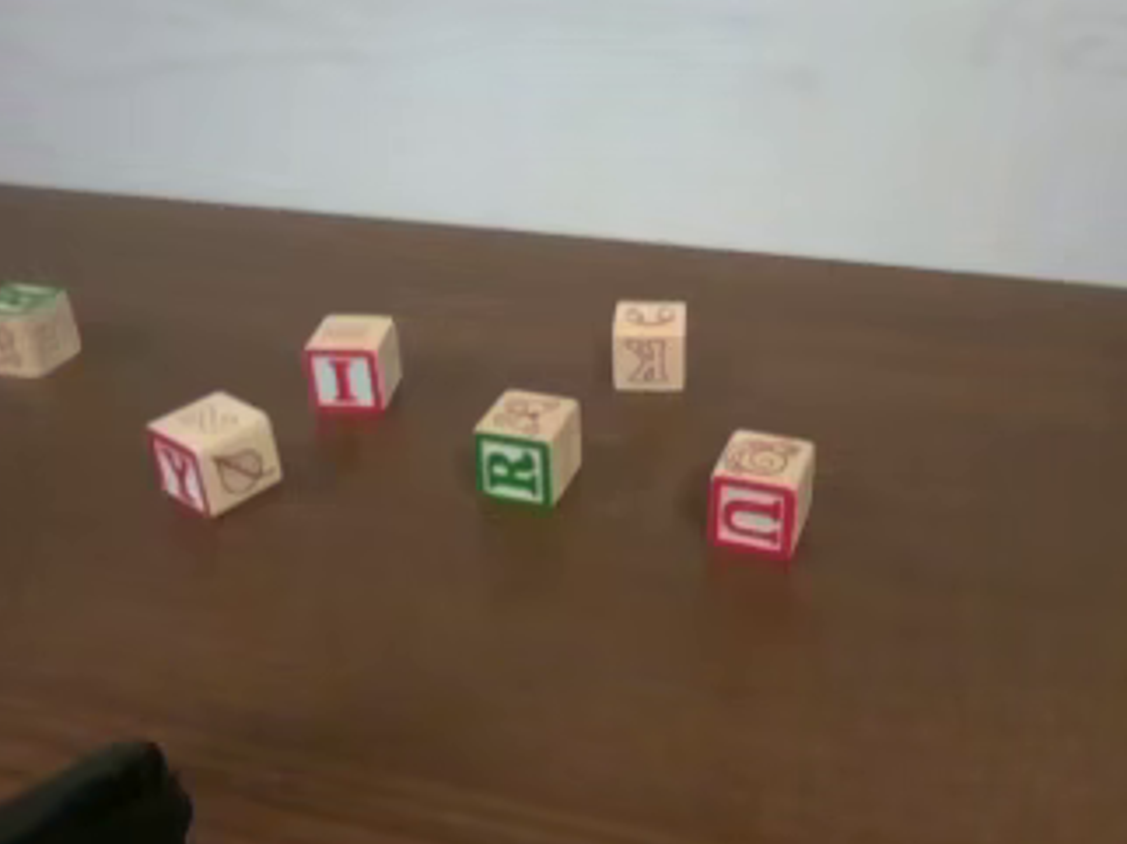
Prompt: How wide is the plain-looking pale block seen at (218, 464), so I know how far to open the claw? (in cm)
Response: 4.2cm

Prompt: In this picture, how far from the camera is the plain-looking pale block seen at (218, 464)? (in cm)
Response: 40.0cm

